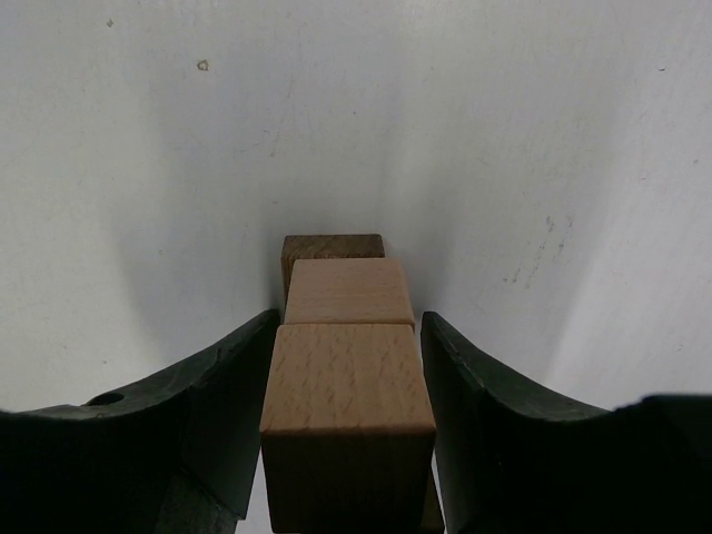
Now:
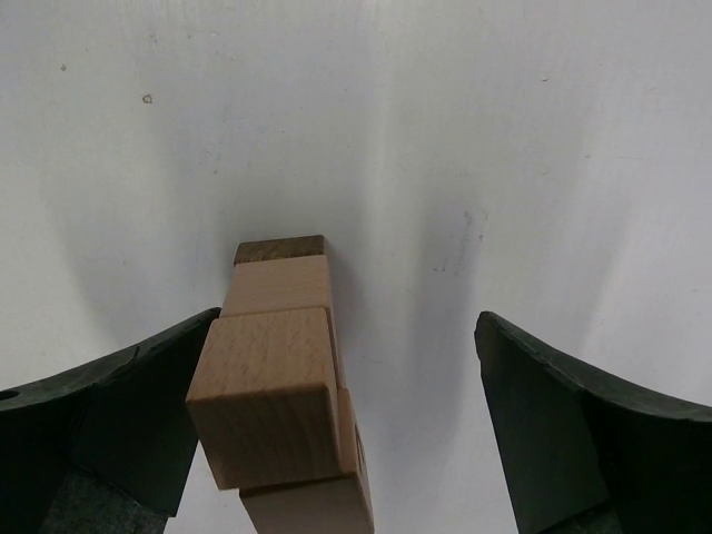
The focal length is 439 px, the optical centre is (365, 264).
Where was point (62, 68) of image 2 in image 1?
[109, 23]
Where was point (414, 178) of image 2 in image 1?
[496, 175]
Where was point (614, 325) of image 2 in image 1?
[690, 350]
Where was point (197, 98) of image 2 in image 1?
[260, 67]
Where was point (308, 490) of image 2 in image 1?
out of view
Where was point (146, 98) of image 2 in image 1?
[201, 64]
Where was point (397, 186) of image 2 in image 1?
[476, 183]
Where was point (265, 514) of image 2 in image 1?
out of view
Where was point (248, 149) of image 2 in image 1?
[313, 131]
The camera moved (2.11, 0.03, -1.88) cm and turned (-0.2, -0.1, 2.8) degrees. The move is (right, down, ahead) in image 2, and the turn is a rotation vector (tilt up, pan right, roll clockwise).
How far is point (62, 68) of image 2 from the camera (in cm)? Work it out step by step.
Same point in image 1: (109, 23)
Lens distortion: small
Corrected for the turn = (109, 23) rotated by (0.2, 0.1, -2.8) degrees = (98, 34)
Parallax in x = 98 - 62 = 36 px
Pixels from centre = 98 - 365 = -267 px
Depth = (focal length * move right - pixels from centre * move ahead) / parallax = (439 * 2.11 - (-267) * (-1.88)) / 36 = (926.29 - 501.96) / 36 = 424.33 / 36 = 11.8 cm
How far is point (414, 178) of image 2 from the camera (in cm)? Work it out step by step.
Same point in image 1: (496, 175)
Lens distortion: small
Corrected for the turn = (496, 175) rotated by (0.2, 0.1, -2.8) degrees = (492, 167)
Parallax in x = 492 - 414 = 78 px
Pixels from centre = 492 - 365 = 127 px
Depth = (focal length * move right - pixels from centre * move ahead) / parallax = (439 * 2.11 - 127 * (-1.88)) / 78 = (926.29 - (-238.76)) / 78 = 1165.05 / 78 = 14.9 cm
